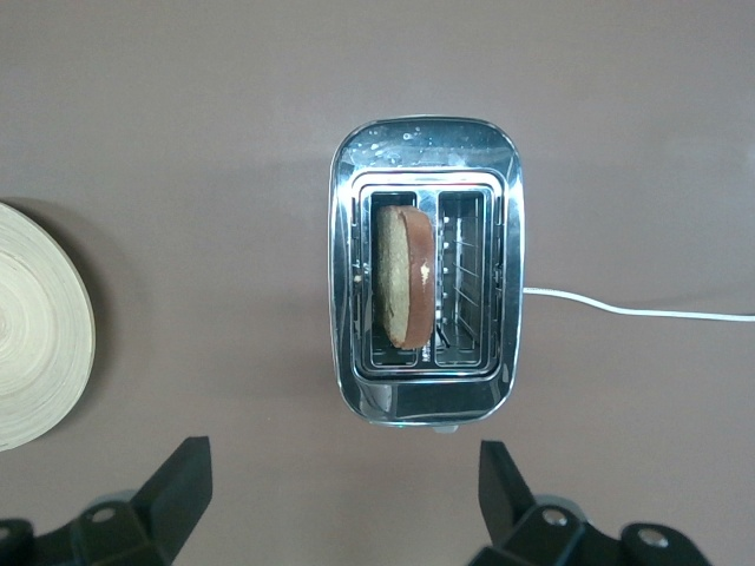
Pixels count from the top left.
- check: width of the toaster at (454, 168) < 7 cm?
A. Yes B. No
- B
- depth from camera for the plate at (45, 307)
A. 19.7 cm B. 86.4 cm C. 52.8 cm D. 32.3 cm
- C
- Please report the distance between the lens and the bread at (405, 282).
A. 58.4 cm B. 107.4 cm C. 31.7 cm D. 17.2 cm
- C
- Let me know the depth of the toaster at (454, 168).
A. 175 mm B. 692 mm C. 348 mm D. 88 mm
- C
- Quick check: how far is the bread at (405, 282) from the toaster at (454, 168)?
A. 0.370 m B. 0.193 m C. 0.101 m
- C
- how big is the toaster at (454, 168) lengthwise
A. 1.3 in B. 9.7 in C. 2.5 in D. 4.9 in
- B
